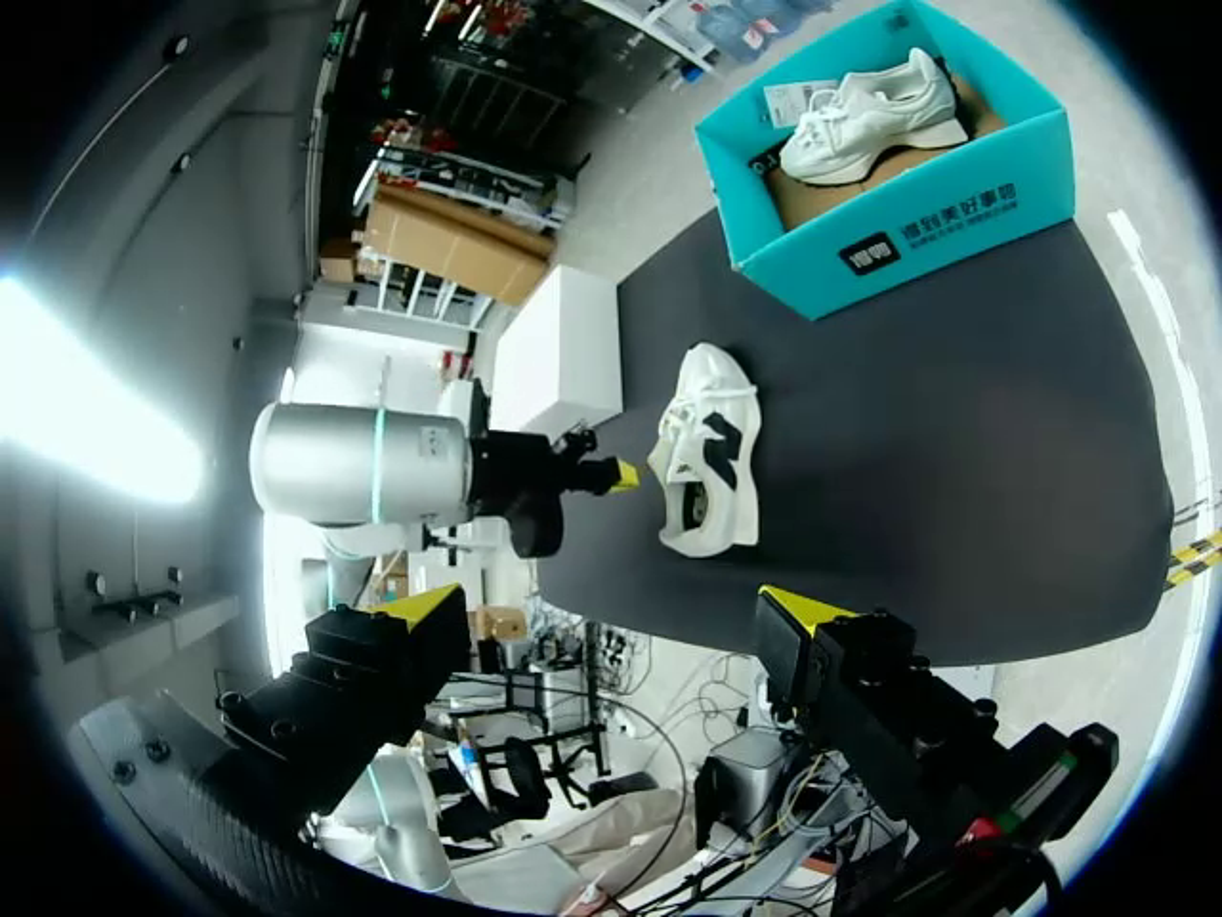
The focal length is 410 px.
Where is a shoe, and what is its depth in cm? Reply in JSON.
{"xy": [697, 459], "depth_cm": 47.2}
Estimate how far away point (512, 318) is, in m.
3.897
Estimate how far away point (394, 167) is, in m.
2.364
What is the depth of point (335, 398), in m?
3.953
